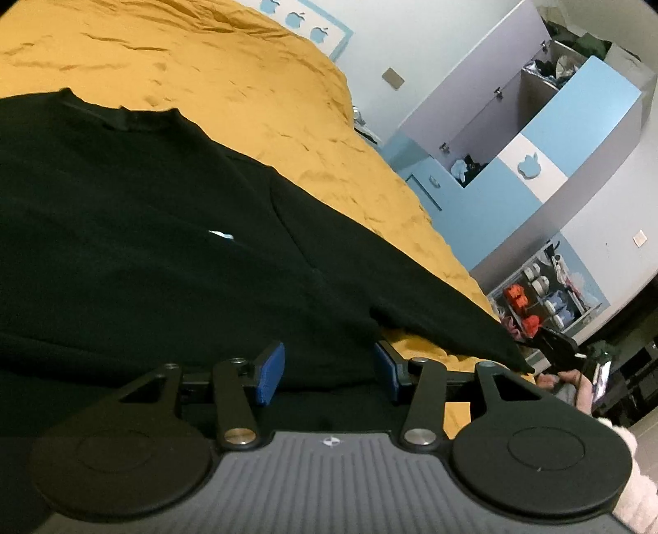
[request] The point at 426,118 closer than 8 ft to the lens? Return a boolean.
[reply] True
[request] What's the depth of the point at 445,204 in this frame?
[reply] Around 5.7 ft
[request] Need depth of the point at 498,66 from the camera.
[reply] Around 4.6 ft
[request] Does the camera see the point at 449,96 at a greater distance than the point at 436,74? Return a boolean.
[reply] False
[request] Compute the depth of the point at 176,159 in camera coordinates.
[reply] Around 0.9 ft
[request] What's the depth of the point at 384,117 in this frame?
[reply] Around 6.6 ft
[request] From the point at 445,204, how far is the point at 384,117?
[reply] Around 2.7 ft
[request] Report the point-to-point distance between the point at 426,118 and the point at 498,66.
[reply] Around 2.1 ft
